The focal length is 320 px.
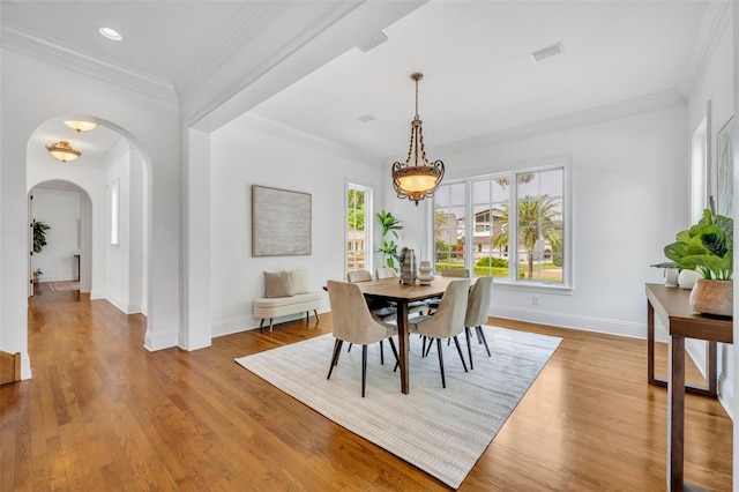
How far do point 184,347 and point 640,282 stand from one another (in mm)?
5383

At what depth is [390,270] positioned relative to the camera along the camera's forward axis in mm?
4199

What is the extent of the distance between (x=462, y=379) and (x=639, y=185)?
132 inches

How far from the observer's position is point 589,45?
2713 millimetres

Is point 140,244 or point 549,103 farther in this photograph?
point 140,244

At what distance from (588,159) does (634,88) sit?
0.92 m

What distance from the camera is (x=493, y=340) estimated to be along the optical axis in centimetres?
379

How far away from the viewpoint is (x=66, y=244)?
8.95 m

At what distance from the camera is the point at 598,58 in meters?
2.92

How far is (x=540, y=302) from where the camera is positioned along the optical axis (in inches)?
179

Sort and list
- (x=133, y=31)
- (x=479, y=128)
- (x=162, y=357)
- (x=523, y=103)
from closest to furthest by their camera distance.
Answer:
(x=133, y=31) < (x=162, y=357) < (x=523, y=103) < (x=479, y=128)

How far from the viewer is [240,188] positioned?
4.23 meters

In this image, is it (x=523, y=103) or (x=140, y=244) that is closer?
(x=523, y=103)

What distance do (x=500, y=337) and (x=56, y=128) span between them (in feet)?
22.1

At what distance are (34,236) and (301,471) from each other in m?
10.7

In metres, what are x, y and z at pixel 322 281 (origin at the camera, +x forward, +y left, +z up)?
(5.32, 0.78, -0.59)

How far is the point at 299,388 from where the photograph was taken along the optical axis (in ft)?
8.35

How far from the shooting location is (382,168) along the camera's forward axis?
6.47 m

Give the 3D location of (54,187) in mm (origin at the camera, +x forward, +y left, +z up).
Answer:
(8109, 8015, 1485)

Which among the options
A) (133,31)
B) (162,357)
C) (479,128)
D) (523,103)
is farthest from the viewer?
(479,128)

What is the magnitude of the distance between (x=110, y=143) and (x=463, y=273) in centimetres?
612

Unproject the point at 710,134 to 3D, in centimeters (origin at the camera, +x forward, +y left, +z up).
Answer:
(272, -292, 95)

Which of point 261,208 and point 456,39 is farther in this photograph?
point 261,208
